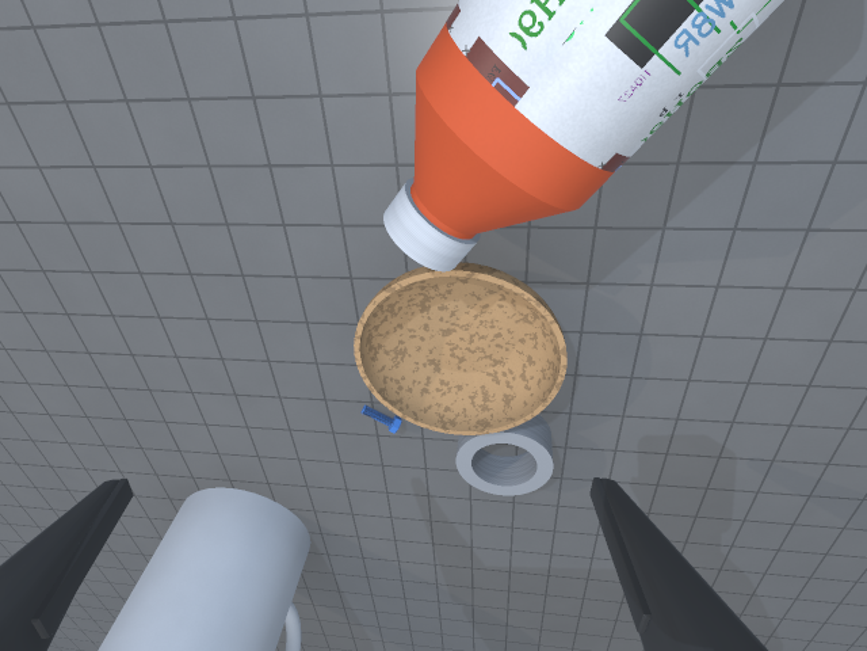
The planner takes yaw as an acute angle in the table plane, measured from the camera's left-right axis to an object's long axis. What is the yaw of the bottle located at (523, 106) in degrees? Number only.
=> 55
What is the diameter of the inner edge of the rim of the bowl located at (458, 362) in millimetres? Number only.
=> 82
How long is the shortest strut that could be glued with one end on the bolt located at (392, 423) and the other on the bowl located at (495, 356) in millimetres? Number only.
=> 30
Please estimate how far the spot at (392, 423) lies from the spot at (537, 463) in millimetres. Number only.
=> 75
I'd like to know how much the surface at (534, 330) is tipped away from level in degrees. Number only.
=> 35
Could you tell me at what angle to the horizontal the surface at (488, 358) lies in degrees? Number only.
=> 0
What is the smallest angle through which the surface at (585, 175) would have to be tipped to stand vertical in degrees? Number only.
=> 52
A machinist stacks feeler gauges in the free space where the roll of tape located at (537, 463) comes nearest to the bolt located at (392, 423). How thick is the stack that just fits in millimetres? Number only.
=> 30
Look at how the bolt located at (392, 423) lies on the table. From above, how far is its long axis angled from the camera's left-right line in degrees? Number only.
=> 30
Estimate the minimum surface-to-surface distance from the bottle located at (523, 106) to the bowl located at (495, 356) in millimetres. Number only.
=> 7
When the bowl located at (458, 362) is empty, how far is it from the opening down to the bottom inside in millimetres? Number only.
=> 21
